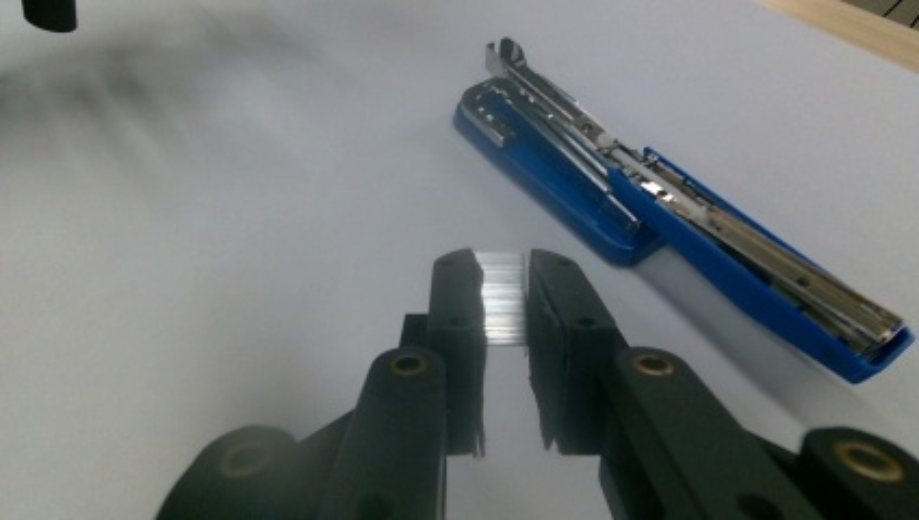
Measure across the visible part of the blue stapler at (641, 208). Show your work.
Physical size ~ 21.3 cm
Endpoints: (470, 86), (872, 373)
Size in the image = sqrt((872 - 470)**2 + (373 - 86)**2) = 494 px
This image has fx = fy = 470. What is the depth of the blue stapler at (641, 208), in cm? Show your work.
Depth = focal length * physical size / size in the image = 470 * 21.3 / 494 = 20.3 cm
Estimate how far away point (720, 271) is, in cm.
17.5
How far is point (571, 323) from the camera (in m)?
0.08
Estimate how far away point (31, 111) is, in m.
0.28
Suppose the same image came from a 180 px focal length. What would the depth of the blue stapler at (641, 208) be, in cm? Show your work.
Depth = focal length * physical size / size in the image = 180 * 21.3 / 494 = 7.8 cm
